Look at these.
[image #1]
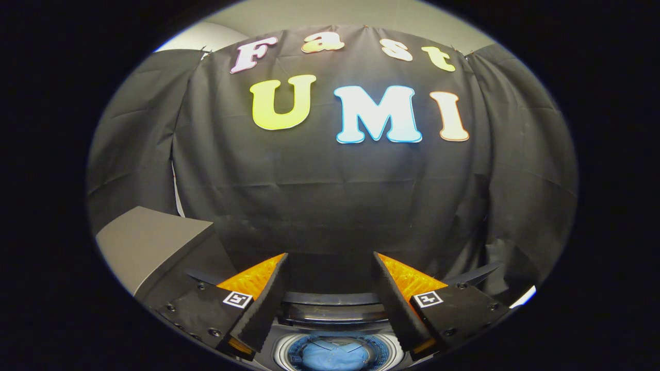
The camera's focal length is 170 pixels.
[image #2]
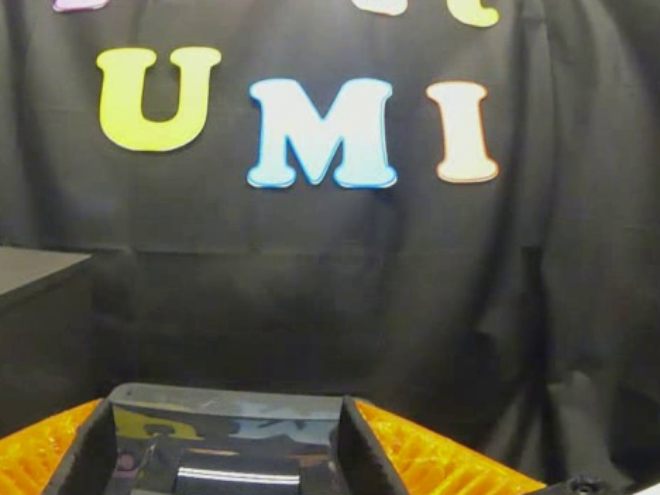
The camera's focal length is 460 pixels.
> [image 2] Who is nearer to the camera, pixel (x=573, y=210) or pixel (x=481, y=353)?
pixel (x=573, y=210)
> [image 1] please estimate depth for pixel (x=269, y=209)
27 inches
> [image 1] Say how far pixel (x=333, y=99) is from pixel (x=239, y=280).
27 inches
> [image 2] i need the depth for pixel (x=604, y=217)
34 inches
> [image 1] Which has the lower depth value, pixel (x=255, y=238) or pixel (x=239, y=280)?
pixel (x=239, y=280)
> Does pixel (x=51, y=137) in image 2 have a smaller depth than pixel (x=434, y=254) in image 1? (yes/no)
no
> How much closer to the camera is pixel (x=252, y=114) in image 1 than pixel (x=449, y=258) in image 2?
18 inches
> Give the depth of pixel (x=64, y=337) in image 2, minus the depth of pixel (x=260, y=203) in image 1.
-11 inches
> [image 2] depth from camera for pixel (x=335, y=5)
39 inches
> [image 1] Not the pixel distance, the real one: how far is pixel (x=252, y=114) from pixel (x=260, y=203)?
18 inches
